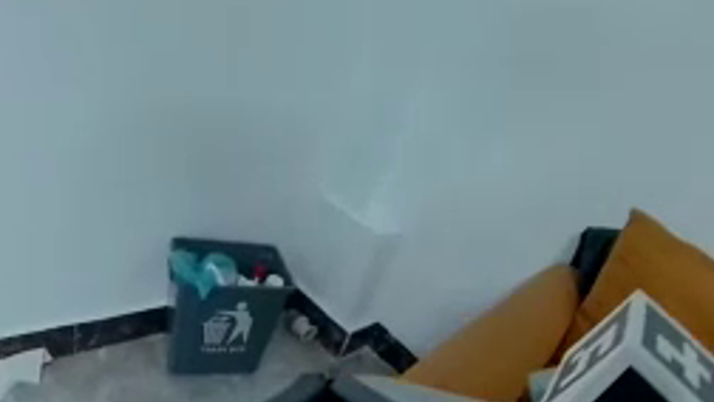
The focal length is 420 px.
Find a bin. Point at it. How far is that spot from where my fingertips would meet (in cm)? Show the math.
Where the fingertips would meet: at (355, 375), depth ~ 11.0 cm
Bin: at (225, 329), depth ~ 95.2 cm
Forward = object depth - fingertip depth = 95.2 - 11.0 = 84.2 cm
Right of the fingertips ~ -24.4 cm
Down from the fingertips ~ 30.0 cm
Distance = sqrt(forward**2 + right**2 + down**2) = sqrt(84.2**2 + (-24.4)**2 + 30.0**2) = 92.7 cm
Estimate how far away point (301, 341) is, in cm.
125.9
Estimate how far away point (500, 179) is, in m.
0.99
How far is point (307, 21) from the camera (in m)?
1.01
